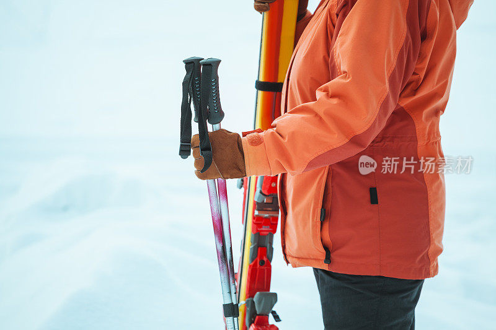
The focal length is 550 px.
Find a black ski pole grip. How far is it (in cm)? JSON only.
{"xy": [214, 91], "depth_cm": 113.9}
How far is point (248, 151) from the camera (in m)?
1.054
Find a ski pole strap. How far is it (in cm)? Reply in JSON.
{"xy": [209, 108], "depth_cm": 114.3}
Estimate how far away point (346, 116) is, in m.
0.979
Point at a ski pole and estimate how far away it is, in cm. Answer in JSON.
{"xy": [215, 205], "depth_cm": 136.5}
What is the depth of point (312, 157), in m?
1.015
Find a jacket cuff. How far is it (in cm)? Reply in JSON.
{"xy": [255, 155], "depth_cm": 105.0}
